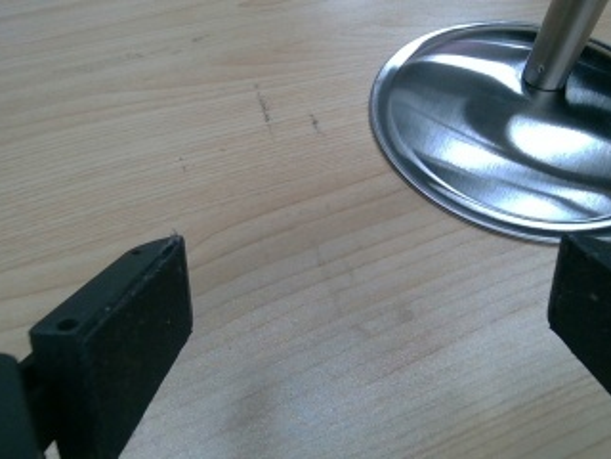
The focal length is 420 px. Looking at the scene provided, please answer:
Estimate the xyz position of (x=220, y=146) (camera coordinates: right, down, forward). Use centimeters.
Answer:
(-3.9, -3.8, 19.4)

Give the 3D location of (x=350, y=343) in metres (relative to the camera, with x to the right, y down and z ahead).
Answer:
(0.015, 0.038, 0.138)

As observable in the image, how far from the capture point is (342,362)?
13.5 centimetres

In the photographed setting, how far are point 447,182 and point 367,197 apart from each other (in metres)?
0.033

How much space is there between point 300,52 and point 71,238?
0.148 metres

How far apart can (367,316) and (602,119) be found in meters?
0.139

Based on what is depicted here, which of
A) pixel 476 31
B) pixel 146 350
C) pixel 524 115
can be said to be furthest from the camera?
pixel 476 31

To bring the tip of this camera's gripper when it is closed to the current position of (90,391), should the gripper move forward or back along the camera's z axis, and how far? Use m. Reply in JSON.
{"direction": "back", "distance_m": 0.050}

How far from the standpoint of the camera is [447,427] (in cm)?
12.2

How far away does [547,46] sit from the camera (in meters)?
0.161

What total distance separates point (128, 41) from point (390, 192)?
0.601 feet

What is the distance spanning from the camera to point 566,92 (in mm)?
181

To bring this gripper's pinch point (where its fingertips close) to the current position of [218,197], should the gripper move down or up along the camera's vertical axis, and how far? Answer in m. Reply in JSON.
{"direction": "up", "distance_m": 0.021}

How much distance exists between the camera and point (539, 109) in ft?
0.590

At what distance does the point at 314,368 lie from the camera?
13.5 cm

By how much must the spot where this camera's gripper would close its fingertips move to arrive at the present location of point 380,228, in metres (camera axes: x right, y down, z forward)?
(0.014, -0.008, 0.049)

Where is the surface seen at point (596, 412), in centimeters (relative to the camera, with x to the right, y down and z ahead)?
(8.8, 5.5, 12.0)

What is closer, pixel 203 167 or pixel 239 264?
pixel 239 264

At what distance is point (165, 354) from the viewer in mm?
86

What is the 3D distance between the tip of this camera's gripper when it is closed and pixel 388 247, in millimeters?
47

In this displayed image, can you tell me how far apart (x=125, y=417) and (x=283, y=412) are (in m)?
0.066

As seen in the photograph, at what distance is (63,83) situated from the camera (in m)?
0.229

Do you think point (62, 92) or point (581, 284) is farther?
point (62, 92)

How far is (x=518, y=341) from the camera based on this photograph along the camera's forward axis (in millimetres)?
133

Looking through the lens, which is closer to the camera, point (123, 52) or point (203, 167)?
point (203, 167)

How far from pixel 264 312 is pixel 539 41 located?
153mm

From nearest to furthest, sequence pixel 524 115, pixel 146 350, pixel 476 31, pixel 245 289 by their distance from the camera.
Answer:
pixel 146 350 < pixel 245 289 < pixel 524 115 < pixel 476 31
